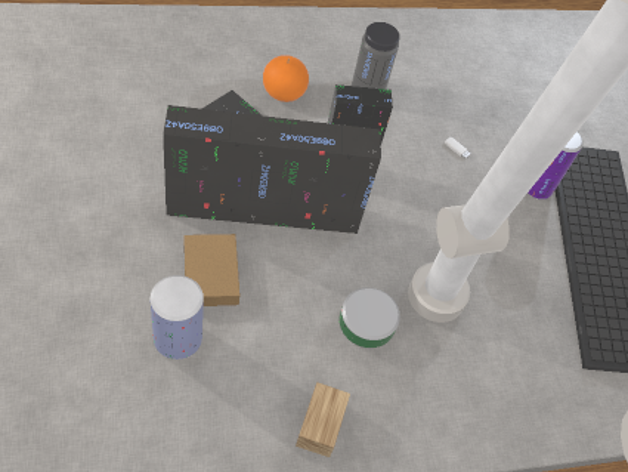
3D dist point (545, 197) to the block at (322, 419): 57.4 cm
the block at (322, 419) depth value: 102.8 cm
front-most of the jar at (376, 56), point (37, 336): Point (37, 336)
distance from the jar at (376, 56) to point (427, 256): 34.4 cm
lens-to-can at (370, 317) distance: 112.8 cm
